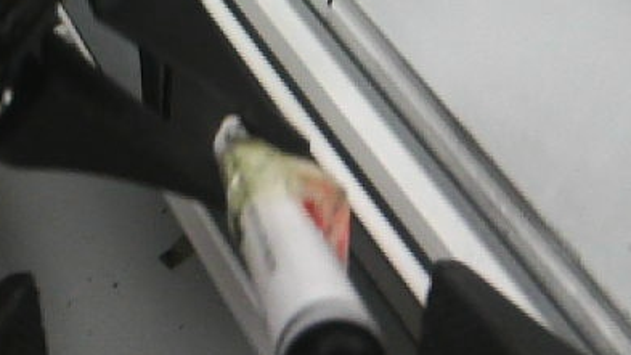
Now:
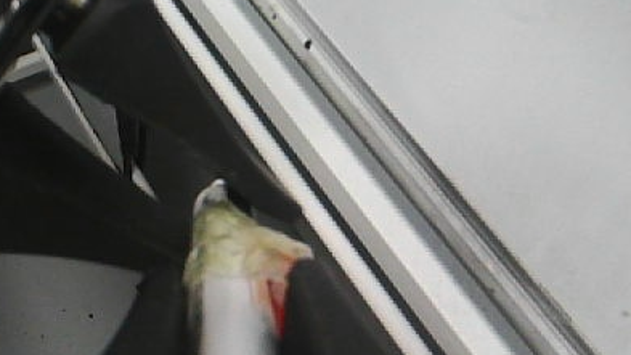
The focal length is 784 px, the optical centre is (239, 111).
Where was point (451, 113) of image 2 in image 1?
[467, 60]
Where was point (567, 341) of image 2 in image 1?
[576, 277]
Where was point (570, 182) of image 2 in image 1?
[579, 120]
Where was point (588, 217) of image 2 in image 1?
[595, 154]
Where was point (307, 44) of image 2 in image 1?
[329, 0]
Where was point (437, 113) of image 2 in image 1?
[453, 61]
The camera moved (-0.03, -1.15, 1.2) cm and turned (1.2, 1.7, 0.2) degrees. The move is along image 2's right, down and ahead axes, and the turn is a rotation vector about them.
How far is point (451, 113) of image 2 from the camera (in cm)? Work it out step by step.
In image 1: (467, 60)
Lens distortion: small
Without the rotation = (467, 60) rotated by (-1.2, -1.7, -0.2) degrees = (442, 76)
Shift in y = 76 − 113 = -37 px
Pixels from centre = 76 − 111 = -35 px
Depth = (focal length × move down − pixels from centre × move ahead) / shift = (784 × (-1.15) − (-35) × 1.2) / (-37) = (-901.6 − (-42)) / (-37) = -859.6 / (-37) = 23.2 cm
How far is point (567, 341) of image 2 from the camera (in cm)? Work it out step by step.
In image 1: (576, 277)
Lens distortion: small
Without the rotation = (576, 277) rotated by (-1.2, -1.7, -0.2) degrees = (551, 291)
Shift in y = 291 − 341 = -50 px
Pixels from centre = 291 − 111 = 180 px
Depth = (focal length × move down − pixels from centre × move ahead) / shift = (784 × (-1.15) − 180 × 1.2) / (-50) = (-901.6 − 216) / (-50) = -1117.6 / (-50) = 22.4 cm
